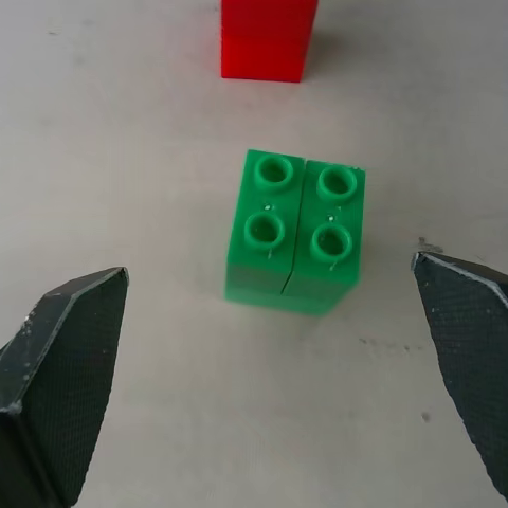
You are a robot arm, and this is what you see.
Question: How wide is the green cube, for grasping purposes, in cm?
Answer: 3.1 cm

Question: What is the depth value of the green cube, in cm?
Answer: 10.3 cm

